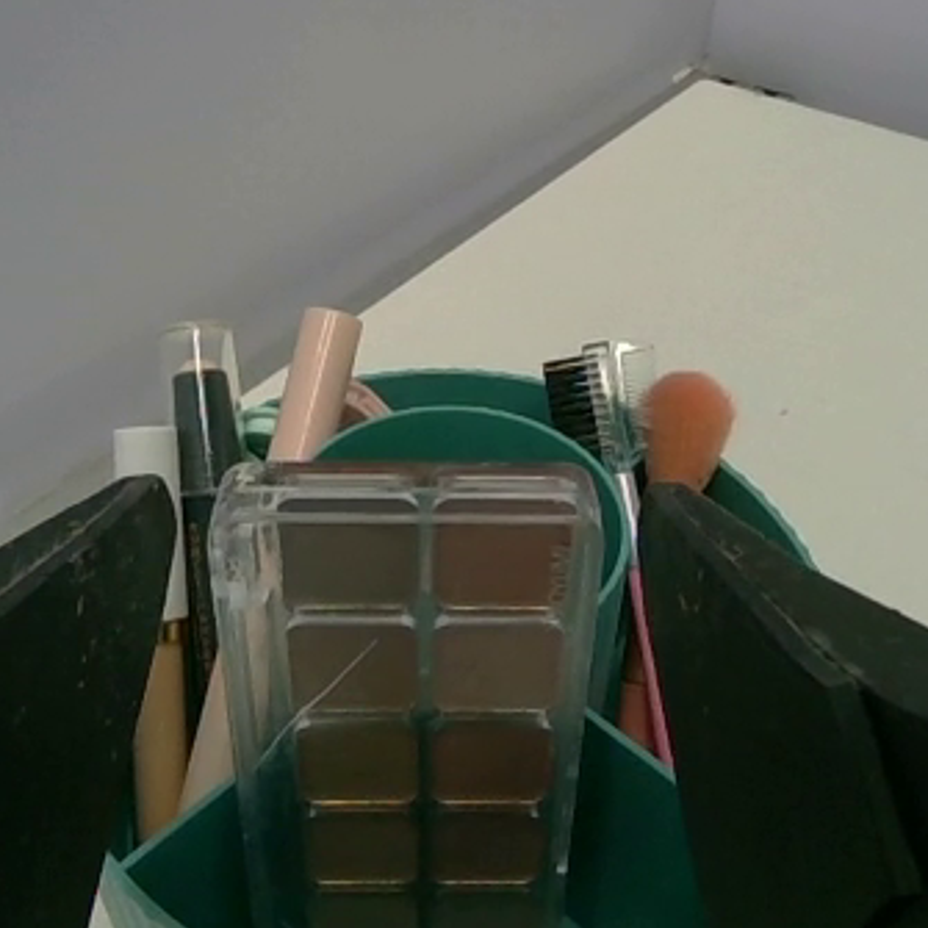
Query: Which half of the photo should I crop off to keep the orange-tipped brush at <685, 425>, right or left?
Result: left
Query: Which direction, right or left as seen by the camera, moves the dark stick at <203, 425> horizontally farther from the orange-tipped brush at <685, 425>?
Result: left
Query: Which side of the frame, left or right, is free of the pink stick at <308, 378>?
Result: right
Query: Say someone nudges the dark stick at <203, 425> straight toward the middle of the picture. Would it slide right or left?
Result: right
